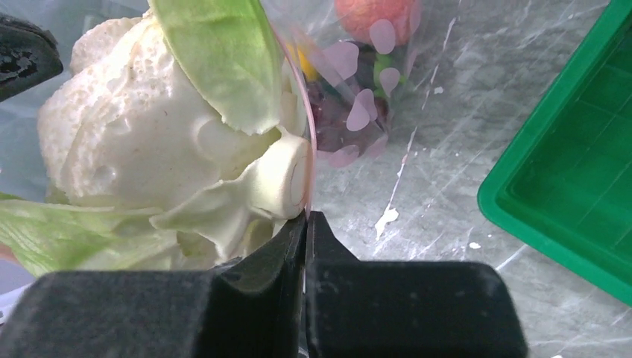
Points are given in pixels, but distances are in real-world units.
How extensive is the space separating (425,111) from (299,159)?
218 millimetres

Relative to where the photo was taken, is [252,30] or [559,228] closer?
[252,30]

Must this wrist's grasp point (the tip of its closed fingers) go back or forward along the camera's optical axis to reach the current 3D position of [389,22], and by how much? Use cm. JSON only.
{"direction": "forward", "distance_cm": 10.3}

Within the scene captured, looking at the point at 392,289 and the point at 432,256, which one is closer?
the point at 392,289

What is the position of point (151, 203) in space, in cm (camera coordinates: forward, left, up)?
(10.6, 5.6, -0.8)

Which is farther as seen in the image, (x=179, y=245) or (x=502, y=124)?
(x=502, y=124)

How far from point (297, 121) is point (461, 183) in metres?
0.212

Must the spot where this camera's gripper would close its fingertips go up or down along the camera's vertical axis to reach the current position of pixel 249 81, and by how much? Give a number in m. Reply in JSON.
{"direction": "up", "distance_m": 0.050}

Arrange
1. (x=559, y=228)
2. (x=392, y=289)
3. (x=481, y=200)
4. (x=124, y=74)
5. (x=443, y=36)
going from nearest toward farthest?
(x=392, y=289) < (x=124, y=74) < (x=481, y=200) < (x=559, y=228) < (x=443, y=36)

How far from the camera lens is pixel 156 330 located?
0.098 feet

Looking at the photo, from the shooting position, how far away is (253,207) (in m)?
0.116

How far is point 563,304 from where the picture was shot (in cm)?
25.5

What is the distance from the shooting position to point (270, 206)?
4.48 inches

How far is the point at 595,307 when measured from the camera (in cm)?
24.5

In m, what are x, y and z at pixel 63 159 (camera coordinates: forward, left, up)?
(0.102, 0.083, 0.006)

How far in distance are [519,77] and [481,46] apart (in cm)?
4.1

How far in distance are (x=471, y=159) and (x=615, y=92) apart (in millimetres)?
106

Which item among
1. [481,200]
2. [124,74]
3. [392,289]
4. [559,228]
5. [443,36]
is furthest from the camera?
[443,36]

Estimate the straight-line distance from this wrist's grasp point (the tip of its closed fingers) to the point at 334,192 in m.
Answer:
0.204

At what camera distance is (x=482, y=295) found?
32 millimetres

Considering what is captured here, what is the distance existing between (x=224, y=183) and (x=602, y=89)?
0.276 m

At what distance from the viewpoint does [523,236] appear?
0.214 metres

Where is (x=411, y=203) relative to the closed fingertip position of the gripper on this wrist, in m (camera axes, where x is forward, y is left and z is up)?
(0.162, -0.092, -0.007)

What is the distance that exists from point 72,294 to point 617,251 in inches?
12.53

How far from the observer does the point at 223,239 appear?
0.115 meters

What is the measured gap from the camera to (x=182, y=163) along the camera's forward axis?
106mm

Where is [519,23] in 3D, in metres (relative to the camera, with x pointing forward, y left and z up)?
(0.259, -0.161, 0.125)
